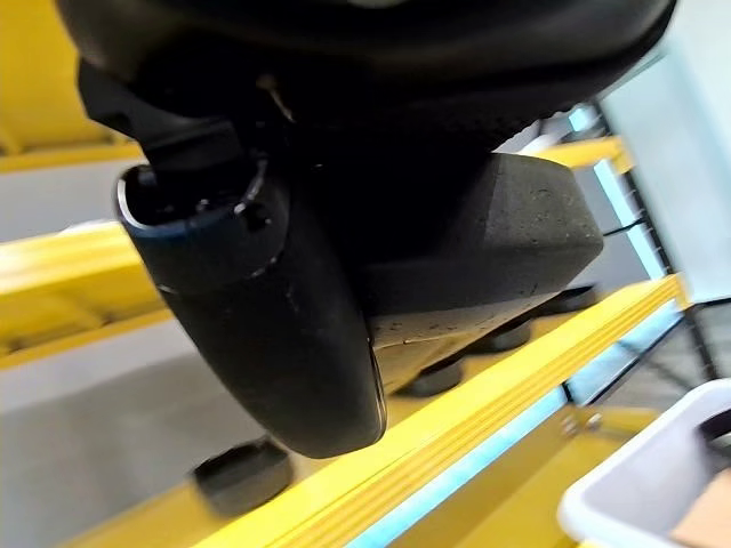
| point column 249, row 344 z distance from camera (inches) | 2.6 |
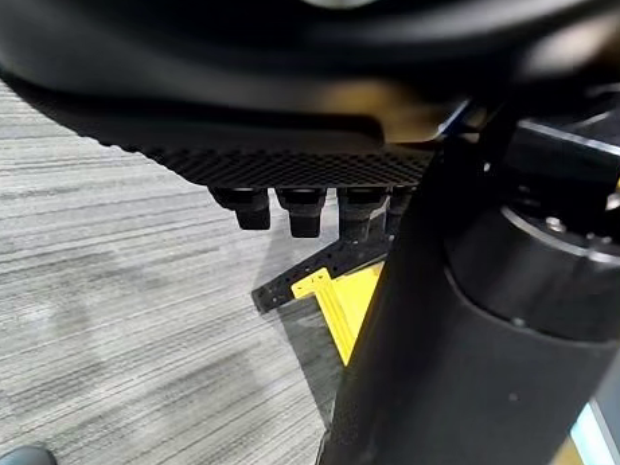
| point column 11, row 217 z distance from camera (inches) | 22.5 |
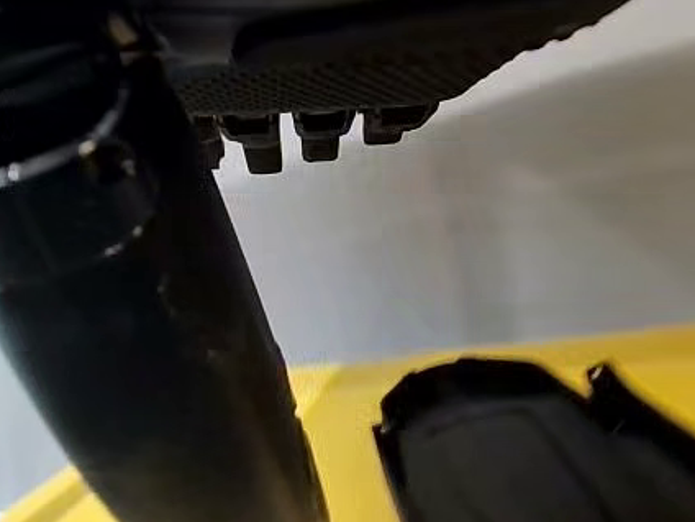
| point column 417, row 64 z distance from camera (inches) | 2.5 |
